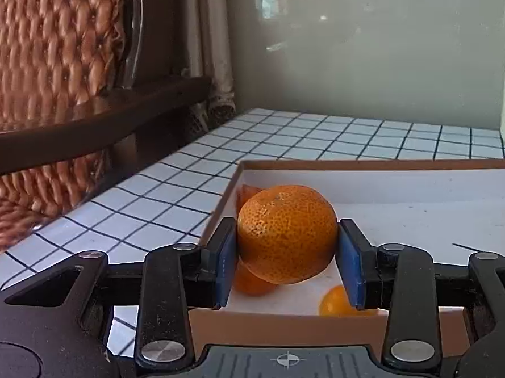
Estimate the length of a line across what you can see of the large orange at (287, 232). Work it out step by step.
Actual size ≈ 3.5 cm
Edge pixels: (287, 185), (287, 283)
Size in pixels = 283 - 185 = 98 px
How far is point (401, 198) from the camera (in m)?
0.404
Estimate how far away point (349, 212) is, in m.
0.395
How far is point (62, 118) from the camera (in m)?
0.501
